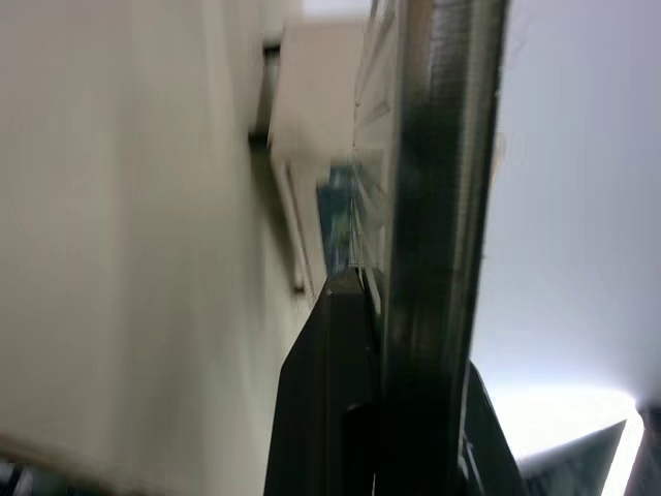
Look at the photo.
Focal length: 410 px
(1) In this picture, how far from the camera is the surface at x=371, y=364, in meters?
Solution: 0.060 m
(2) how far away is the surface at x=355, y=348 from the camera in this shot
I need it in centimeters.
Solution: 6.2 cm
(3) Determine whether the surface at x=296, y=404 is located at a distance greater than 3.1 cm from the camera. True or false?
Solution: true
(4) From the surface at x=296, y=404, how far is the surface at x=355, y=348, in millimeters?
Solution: 12 mm
